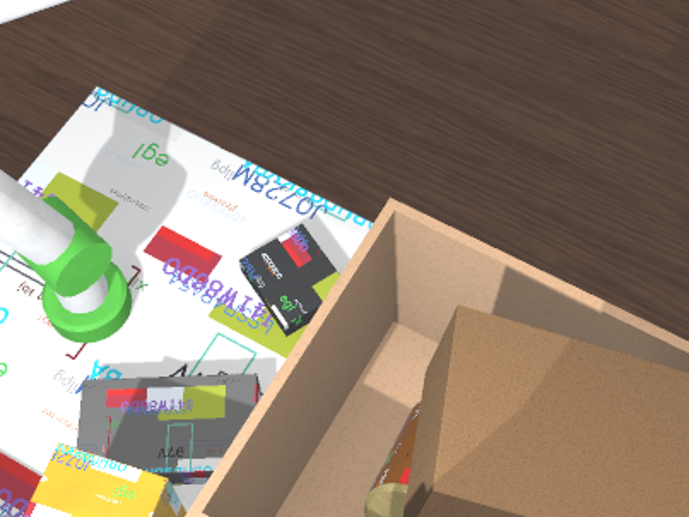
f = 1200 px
[INFO] depth separation the box located at [592, 478] to the spot at pixel [274, 24]: 1.7 m
[INFO] camera range to the spot at pixel [7, 40]: 2.5 m
[INFO] camera-to-spot at pixel [77, 129] distance: 1.3 m
[INFO] which nearer the spot at pixel [315, 374] vs the spot at pixel [342, 238]: The spot at pixel [315, 374]
[INFO] measured distance the box located at [592, 478] to the spot at pixel [77, 129]: 0.7 m
[INFO] the spot at pixel [665, 307] z distance from camera: 2.2 m
